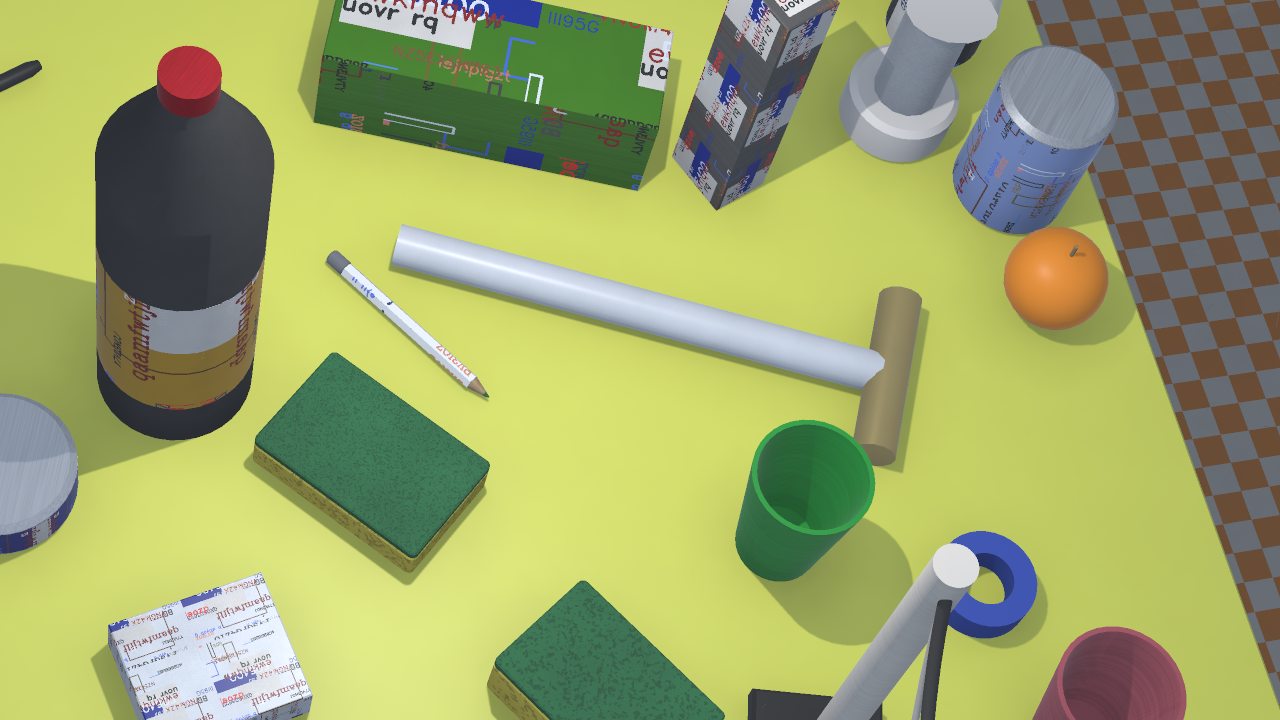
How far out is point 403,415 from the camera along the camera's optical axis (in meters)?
1.475

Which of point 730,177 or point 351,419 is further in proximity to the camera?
point 730,177

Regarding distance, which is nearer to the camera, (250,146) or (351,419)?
(250,146)

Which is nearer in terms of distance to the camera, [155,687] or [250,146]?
[250,146]

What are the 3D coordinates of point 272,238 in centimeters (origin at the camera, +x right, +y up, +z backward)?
(-21.8, 7.2, -154.4)

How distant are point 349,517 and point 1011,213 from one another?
1.517ft

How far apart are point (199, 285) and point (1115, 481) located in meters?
0.581

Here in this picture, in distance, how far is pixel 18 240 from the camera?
1513 millimetres

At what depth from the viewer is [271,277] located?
153.2 centimetres

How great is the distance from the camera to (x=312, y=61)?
1.606 m

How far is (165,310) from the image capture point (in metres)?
1.337

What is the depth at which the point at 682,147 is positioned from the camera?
1603 mm

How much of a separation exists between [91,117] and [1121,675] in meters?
0.689

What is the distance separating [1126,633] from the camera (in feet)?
4.699

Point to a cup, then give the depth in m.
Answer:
(805, 494), 1.501 m

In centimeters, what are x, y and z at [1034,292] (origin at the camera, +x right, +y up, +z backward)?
(23.8, 4.1, -157.1)

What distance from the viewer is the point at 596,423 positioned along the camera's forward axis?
5.007 ft

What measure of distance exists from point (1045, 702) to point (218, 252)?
520 millimetres

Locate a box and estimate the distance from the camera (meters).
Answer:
(499,82), 1.537 meters
